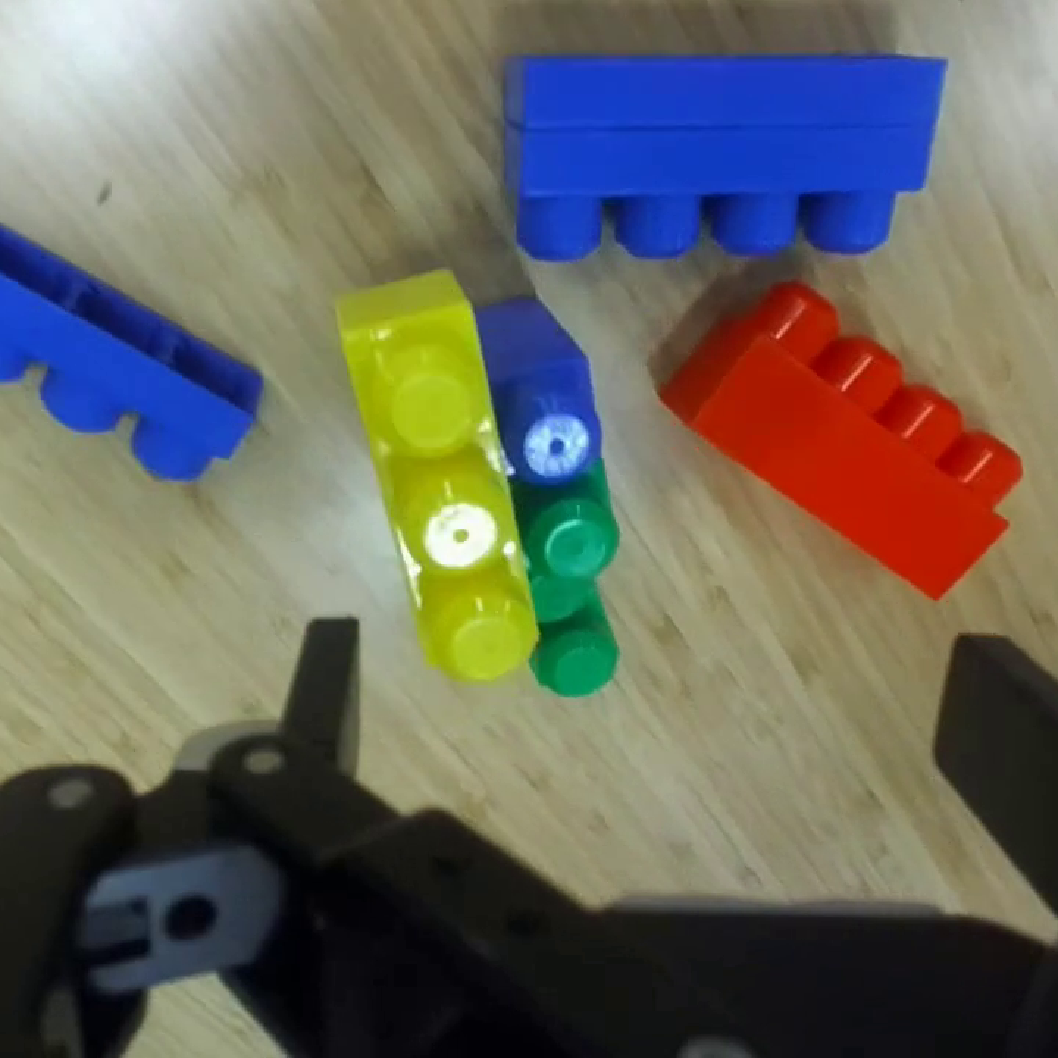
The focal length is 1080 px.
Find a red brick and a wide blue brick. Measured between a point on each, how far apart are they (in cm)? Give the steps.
Red brick: at (847, 454), depth ≈ 36.7 cm
Wide blue brick: at (720, 128), depth ≈ 31.3 cm
Difference in the image plane ≈ 10.7 cm
Depth difference = 36.7 − 31.3 = 5.4 cm
Distance = √(difference in the image plane² + depth difference²) = √(10.7² + 5.4²) = 12.0 cm
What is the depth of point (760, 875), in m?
0.49
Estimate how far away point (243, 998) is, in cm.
11.4
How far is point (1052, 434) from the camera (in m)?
0.41
